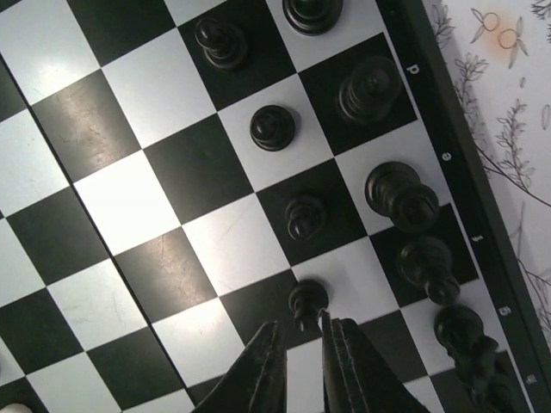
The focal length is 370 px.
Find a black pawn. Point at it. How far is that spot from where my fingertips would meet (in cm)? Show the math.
Where the fingertips would meet: pixel (312, 341), depth ~ 9.5 cm
Black pawn: pixel (271, 124), depth ~ 11.3 cm
Forward = object depth - fingertip depth = 11.3 - 9.5 = 1.8 cm
Right of the fingertips ~ -1.2 cm
Down from the fingertips ~ -6.0 cm
Distance = sqrt(forward**2 + right**2 + down**2) = sqrt(1.8**2 + (-1.2)**2 + (-6.0)**2) = 6.4 cm
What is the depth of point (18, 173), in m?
0.141
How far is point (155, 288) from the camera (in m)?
0.146
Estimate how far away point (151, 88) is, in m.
0.131
